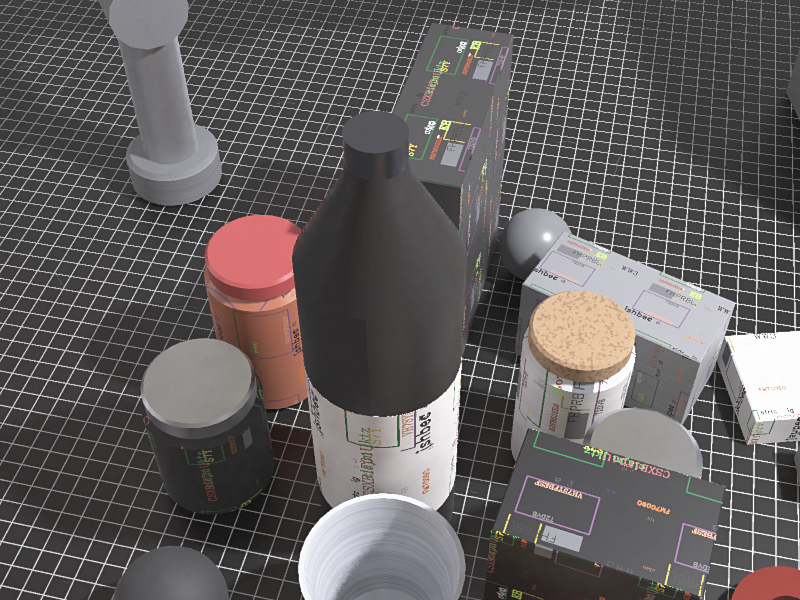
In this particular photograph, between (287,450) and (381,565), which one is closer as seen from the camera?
(381,565)

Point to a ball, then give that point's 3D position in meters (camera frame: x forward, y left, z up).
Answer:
(529, 239), at (0.806, -0.097, 0.045)

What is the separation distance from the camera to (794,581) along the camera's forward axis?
2.140ft

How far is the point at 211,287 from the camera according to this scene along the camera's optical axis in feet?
2.27

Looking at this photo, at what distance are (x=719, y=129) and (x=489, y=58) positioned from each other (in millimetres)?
345

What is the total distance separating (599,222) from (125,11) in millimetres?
406

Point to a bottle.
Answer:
(381, 325)

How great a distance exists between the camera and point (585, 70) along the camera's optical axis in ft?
3.38

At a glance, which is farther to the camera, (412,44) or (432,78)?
(412,44)

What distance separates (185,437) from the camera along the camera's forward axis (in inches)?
25.32

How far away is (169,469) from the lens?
674 mm

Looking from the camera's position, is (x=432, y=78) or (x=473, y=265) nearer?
(x=432, y=78)

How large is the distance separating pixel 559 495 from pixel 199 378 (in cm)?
24.7

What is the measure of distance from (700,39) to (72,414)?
695 millimetres

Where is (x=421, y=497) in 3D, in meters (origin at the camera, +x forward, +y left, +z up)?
(0.639, -0.013, -0.117)

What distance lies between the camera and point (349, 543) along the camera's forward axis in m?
0.63

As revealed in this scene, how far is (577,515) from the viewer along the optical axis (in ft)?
1.68

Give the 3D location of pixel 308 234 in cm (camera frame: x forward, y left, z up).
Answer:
(52.6, 4.5, 3.2)

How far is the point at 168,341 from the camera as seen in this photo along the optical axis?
808mm
